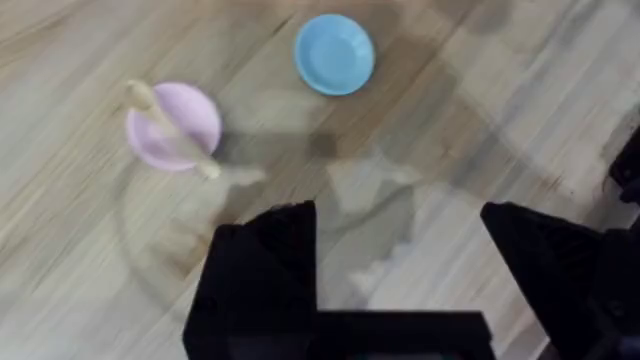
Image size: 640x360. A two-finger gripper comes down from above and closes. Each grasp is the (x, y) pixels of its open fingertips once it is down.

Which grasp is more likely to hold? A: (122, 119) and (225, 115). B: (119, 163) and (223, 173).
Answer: A

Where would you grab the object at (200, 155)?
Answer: [[145, 168], [209, 92]]

